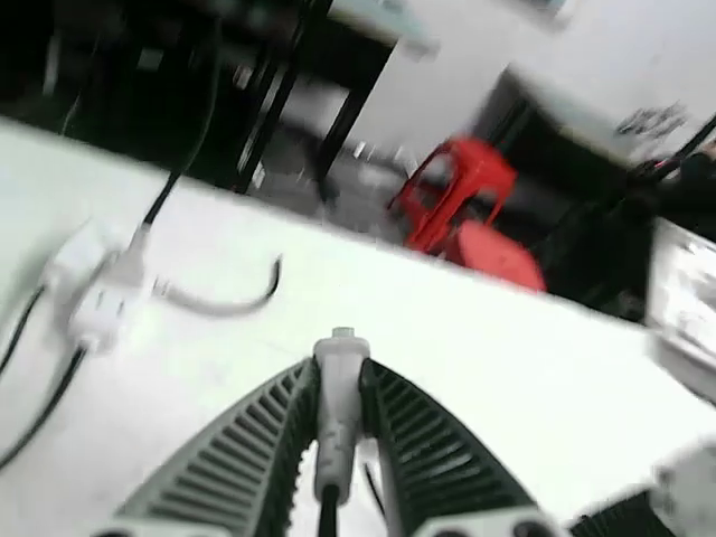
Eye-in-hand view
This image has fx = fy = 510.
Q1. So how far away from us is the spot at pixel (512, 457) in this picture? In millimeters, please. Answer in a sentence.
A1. The spot at pixel (512, 457) is at a depth of 371 millimeters.

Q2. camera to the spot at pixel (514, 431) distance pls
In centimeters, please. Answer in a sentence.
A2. The spot at pixel (514, 431) has a depth from the camera of 38.8 centimeters.

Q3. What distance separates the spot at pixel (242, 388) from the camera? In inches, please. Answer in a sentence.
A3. The depth of the spot at pixel (242, 388) is 11.8 inches.

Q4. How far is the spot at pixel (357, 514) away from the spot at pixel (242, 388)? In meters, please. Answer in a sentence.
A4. The spot at pixel (357, 514) and the spot at pixel (242, 388) sit about 0.095 meters from each other.

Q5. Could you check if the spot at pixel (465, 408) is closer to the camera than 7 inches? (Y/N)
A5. N

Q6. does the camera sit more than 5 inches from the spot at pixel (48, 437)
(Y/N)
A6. Y

